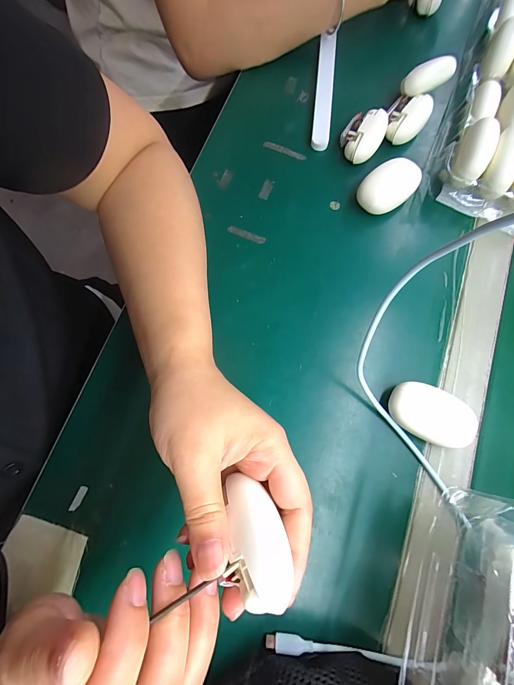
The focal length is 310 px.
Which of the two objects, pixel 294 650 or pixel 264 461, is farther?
pixel 294 650

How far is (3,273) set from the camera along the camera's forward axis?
16.0 cm

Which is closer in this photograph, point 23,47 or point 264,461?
point 264,461

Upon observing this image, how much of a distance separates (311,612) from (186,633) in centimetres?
14.9

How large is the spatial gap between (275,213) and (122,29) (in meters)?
0.373

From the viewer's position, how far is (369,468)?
0.858ft

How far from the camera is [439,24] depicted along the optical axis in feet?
1.280

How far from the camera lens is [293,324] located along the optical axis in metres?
0.292

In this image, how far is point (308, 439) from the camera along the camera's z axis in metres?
0.267

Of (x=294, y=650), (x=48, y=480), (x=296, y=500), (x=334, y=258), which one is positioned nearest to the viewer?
(x=296, y=500)

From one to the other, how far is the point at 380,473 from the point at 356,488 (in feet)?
0.079

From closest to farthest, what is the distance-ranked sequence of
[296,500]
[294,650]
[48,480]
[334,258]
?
[296,500] → [294,650] → [48,480] → [334,258]

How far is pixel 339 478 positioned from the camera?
25.9 centimetres

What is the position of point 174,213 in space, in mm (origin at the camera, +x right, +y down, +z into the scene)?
(-63, -99, 236)

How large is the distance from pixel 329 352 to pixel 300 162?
0.209 meters

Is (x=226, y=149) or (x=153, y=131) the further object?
(x=226, y=149)

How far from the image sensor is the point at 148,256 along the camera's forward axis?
218 millimetres

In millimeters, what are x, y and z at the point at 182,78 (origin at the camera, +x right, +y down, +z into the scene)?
(-115, -408, 474)

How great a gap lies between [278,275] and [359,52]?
1.063 feet

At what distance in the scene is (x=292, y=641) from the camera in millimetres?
227

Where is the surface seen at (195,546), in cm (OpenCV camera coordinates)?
(-2.9, 9.5, 14.4)

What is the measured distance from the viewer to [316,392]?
0.905 feet

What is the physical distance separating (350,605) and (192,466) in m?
0.196
